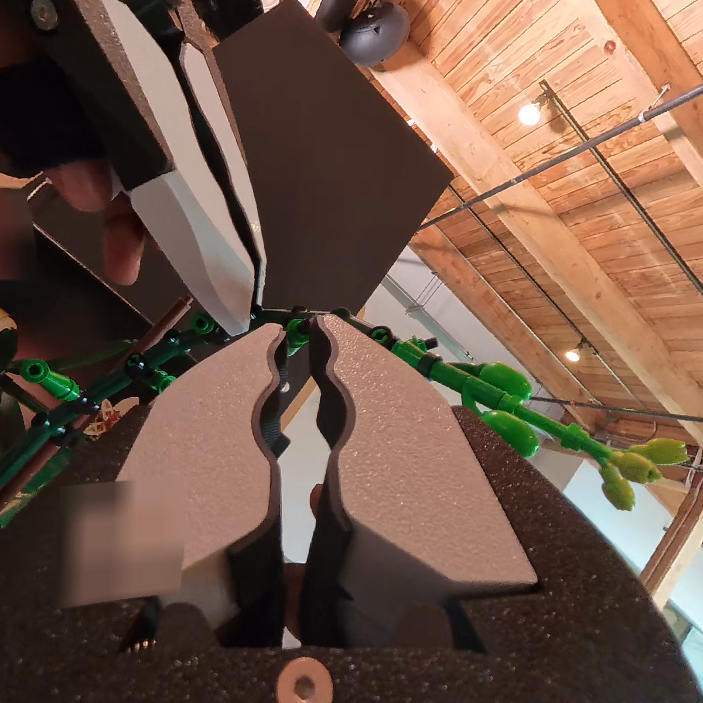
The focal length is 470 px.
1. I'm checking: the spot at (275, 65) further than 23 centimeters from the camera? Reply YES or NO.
YES
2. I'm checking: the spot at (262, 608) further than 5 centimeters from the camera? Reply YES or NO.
YES
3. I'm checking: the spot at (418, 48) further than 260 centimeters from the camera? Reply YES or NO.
YES
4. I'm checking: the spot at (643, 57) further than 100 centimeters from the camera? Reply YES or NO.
YES
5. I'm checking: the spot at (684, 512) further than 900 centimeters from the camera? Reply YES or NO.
NO
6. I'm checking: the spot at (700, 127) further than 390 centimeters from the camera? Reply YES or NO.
NO
